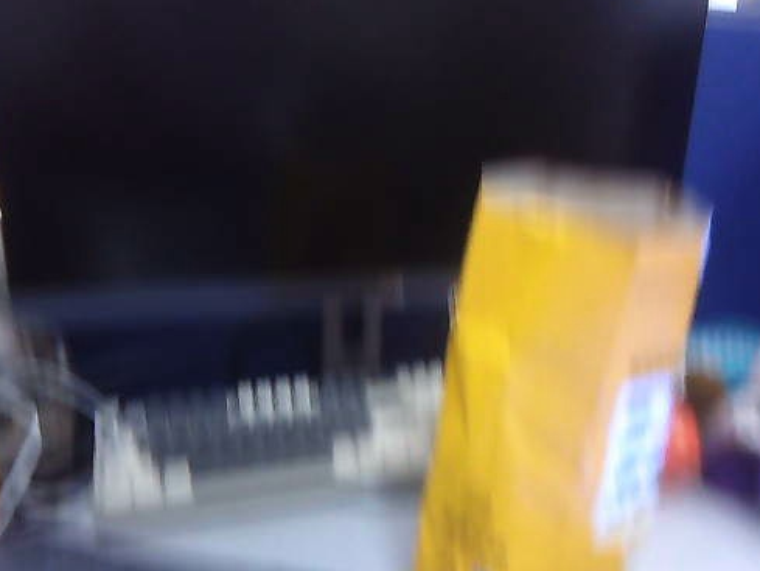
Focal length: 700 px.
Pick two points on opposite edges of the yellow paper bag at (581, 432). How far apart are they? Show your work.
Actual size ~ 13.1 cm
Endpoints: (443, 406), (663, 449)
Size in the image = sqrt((663 - 443)**2 + (449 - 406)**2) = 224 px
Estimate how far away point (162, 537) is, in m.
0.552
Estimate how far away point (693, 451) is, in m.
0.637
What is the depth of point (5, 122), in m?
0.498
